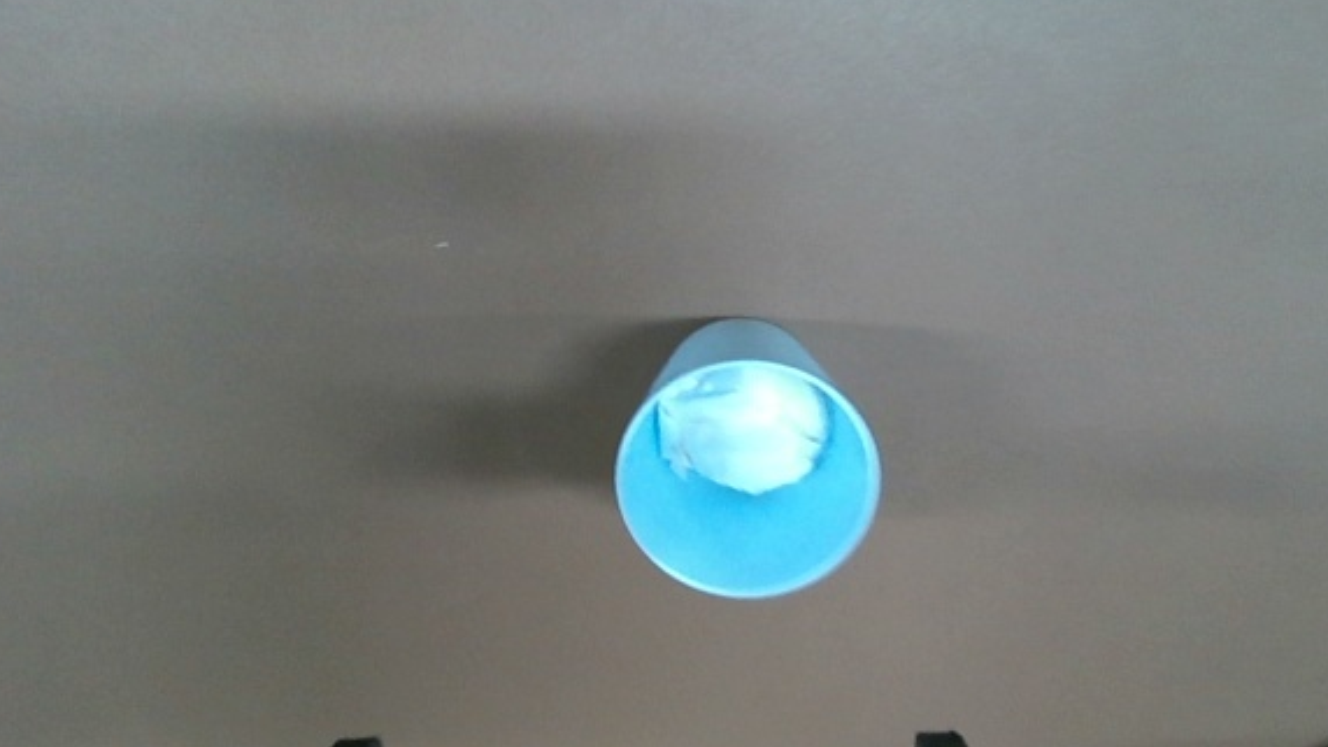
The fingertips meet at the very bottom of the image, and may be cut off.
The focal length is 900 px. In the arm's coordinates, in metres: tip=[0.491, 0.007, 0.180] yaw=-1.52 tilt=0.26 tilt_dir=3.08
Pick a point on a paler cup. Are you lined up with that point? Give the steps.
Paler cup: at (747, 457)
Where the gripper would land: (688, 430)
Offset right in the image ~ 0.021 m
Offset up in the image ~ -0.009 m
Image right, in the arm's axes = (cos(yaw), sin(yaw)) = (cos(-1.52), sin(-1.52)) = (0.051, -0.999)
Image up, in the arm's axes = (-sin(yaw), cos(yaw)) = (0.999, 0.051)
Move = offset right * image right + offset up * image up = 0.021 * (0.051, -0.999) + (-0.009) * (0.999, 0.051) = (-0.008, -0.021) m
Target = tip + move = (0.491, 0.007) + (-0.008, -0.021) = (0.483, -0.014) m
Length of the move = sqrt((-0.008)**2 + (-0.021)**2) = 0.022 m
Lined up (within 0.02 m)? 0.022 >= 0.02, so no
